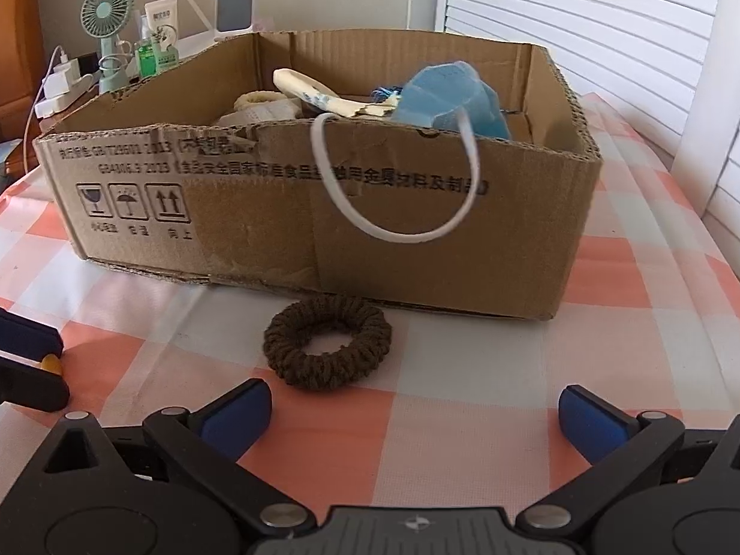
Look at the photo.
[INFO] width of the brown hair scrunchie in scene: 4.7 cm
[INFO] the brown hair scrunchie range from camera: 17.5 cm
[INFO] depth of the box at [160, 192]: 16.3 cm
